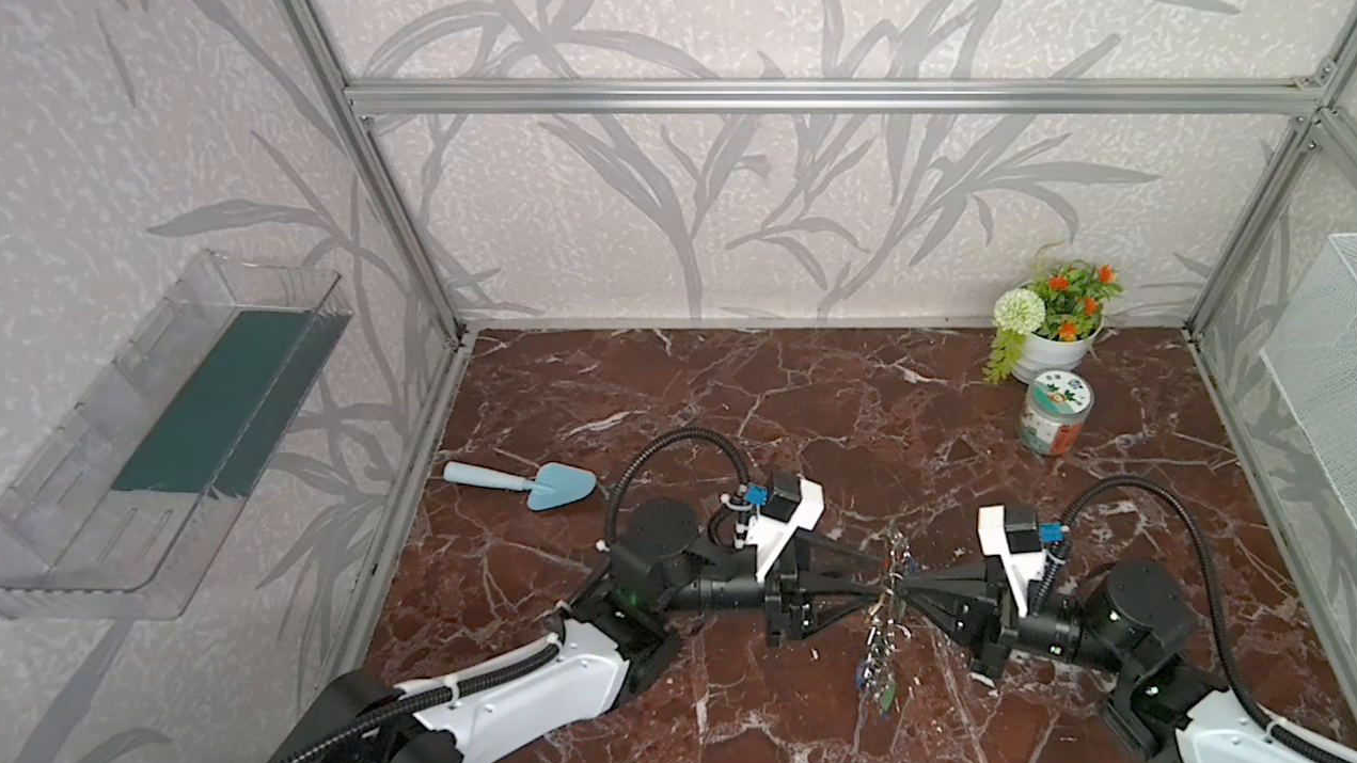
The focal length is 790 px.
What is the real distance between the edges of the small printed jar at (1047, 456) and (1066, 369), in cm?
12.1
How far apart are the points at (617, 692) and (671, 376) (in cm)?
62.7
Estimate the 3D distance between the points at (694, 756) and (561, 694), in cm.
32.7
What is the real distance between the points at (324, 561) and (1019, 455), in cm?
90.1
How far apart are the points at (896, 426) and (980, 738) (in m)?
0.43
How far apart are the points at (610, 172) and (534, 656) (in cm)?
71.7
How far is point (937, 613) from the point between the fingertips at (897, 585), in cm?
4.3
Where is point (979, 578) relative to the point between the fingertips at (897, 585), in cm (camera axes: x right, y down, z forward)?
6.9, -1.1, -2.2
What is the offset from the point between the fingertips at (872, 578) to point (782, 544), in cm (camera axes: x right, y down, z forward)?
-8.1, -4.0, -5.1
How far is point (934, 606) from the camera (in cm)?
70.7
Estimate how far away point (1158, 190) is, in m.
1.11
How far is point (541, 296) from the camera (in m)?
1.25
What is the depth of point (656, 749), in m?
0.84
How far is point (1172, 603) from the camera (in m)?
0.60
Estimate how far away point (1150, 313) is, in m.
1.29
